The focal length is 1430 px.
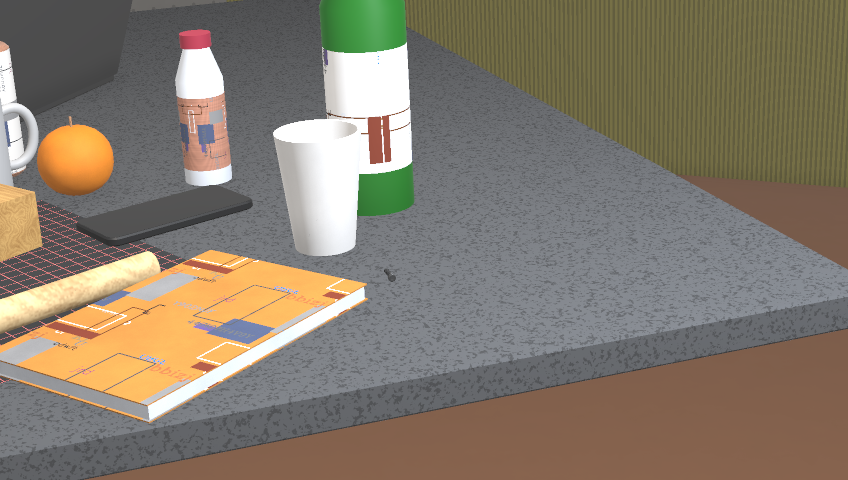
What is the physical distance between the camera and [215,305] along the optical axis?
107.6 centimetres

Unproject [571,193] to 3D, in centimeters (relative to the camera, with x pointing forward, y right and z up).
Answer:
(133.3, 13.7, 4.3)

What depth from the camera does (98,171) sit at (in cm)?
136.9

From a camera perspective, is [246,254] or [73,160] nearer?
[246,254]

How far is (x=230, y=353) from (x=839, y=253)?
2894 mm

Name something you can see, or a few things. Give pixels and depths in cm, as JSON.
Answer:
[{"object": "phone", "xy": [163, 215], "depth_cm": 129.8}, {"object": "book", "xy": [176, 333], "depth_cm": 102.9}]

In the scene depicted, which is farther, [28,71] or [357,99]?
[28,71]

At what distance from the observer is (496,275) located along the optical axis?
3.758 feet

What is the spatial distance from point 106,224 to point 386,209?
251 mm

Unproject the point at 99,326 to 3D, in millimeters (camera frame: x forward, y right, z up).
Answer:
(1047, -237, -63)

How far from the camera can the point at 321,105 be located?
1683mm

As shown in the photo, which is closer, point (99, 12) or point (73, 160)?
point (73, 160)

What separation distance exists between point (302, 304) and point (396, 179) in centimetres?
25.5

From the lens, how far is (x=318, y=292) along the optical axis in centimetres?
109.1

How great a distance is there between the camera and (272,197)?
1361 millimetres

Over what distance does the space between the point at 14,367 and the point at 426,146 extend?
0.611 m

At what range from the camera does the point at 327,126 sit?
122.7cm

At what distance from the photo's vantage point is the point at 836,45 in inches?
157.44
